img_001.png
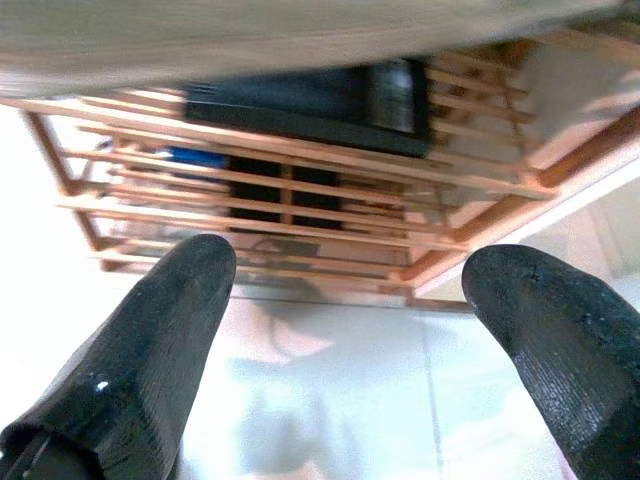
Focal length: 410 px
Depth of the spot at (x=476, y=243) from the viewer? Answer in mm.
About 652 millimetres from the camera.
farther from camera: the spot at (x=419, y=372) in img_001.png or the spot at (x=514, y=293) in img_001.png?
That would be the spot at (x=419, y=372) in img_001.png.
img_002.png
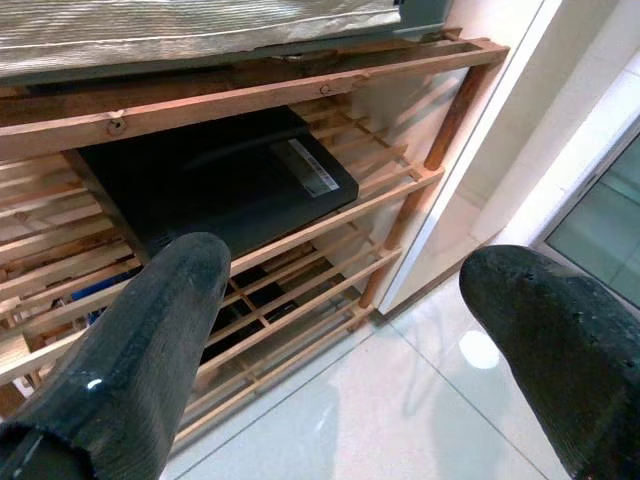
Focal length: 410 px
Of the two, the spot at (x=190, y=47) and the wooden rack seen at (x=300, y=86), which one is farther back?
The wooden rack seen at (x=300, y=86) is more distant.
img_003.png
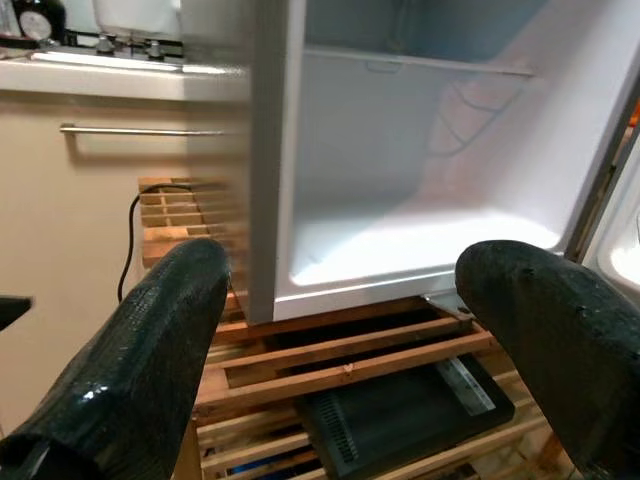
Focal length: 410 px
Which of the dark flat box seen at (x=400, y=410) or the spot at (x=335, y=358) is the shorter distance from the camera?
That would be the spot at (x=335, y=358).
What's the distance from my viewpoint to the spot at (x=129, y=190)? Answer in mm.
It's 659 millimetres away.
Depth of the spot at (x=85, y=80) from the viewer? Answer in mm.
Around 570 millimetres.
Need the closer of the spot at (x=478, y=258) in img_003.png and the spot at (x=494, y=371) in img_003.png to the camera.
The spot at (x=478, y=258) in img_003.png is closest.
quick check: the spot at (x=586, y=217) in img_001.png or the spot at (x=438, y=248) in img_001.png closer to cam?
Looks like the spot at (x=586, y=217) in img_001.png.
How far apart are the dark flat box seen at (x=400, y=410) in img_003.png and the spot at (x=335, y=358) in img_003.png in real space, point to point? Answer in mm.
Approximately 188 millimetres.
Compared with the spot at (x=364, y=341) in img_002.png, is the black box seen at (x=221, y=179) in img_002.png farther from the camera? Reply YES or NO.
NO
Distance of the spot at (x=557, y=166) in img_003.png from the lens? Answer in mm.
Roughly 488 millimetres from the viewpoint.
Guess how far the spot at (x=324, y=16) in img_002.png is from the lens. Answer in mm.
Somewhere near 290 millimetres.
